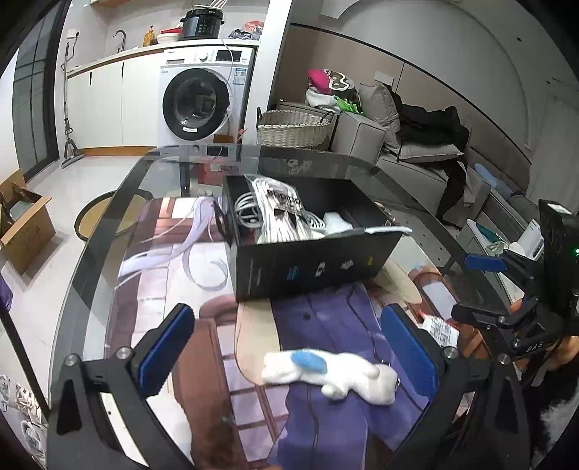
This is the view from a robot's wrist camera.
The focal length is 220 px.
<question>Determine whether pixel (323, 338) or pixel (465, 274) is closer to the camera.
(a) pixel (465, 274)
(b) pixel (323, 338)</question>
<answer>b</answer>
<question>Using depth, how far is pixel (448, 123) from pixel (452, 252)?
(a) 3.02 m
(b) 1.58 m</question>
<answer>b</answer>
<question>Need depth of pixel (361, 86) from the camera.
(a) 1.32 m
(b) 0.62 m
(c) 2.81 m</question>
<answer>a</answer>
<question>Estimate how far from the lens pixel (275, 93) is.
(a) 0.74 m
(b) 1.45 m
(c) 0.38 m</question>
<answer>b</answer>
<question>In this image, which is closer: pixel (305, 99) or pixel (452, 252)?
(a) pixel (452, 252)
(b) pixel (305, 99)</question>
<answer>a</answer>
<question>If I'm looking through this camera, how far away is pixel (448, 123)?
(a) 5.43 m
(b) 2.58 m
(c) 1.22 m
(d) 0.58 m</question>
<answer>c</answer>
